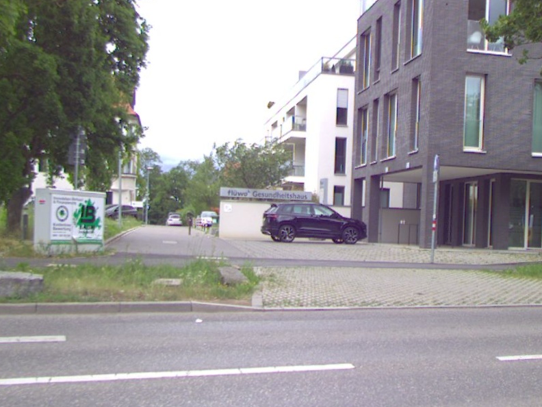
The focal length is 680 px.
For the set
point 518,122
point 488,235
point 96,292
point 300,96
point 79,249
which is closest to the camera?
point 96,292

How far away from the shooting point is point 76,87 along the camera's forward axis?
58.8 ft

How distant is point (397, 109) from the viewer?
91.0 feet

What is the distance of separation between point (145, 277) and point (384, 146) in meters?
19.5

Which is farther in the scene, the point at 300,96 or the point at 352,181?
the point at 300,96

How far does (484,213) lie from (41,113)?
1758 centimetres

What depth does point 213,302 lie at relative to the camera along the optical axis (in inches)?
379

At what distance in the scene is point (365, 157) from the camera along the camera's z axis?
3159cm

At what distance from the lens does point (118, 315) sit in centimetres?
850

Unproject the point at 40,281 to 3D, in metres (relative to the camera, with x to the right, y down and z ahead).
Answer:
(-3.35, 1.10, 10.02)

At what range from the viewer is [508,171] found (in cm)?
2569

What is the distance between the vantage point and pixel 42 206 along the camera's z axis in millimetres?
15639

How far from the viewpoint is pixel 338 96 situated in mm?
40812

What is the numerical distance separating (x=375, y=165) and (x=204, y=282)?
19.4m

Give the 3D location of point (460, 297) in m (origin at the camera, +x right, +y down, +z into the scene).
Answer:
(3.07, 1.46, 10.84)

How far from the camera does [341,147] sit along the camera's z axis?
145 ft

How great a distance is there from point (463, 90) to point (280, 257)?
10223 millimetres

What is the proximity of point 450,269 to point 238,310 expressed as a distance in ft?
27.4

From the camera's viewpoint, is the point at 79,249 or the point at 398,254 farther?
the point at 398,254

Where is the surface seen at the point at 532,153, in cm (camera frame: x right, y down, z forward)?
(945, -176, 2430)

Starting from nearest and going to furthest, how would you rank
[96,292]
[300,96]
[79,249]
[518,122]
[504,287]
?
1. [96,292]
2. [504,287]
3. [79,249]
4. [518,122]
5. [300,96]

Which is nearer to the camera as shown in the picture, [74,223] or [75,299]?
[75,299]

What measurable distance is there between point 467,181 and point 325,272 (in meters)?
16.7
